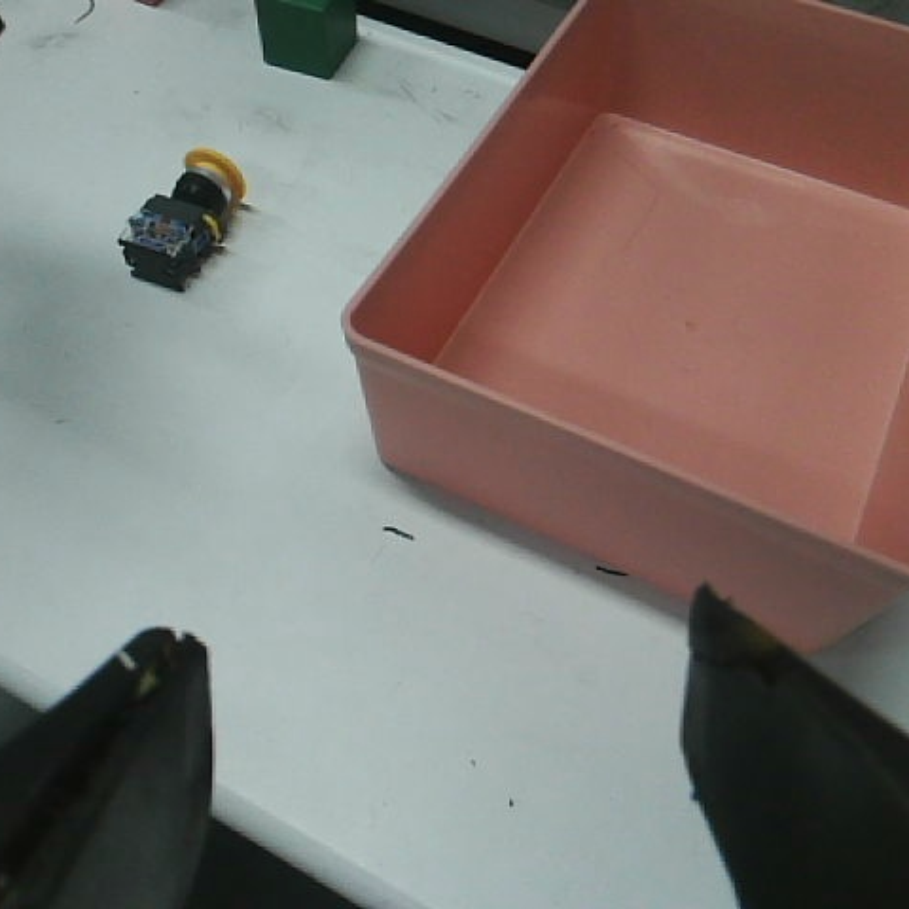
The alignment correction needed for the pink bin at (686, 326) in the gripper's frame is 134mm to the right and 51mm down.
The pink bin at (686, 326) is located 414mm from the end effector's fingertips.
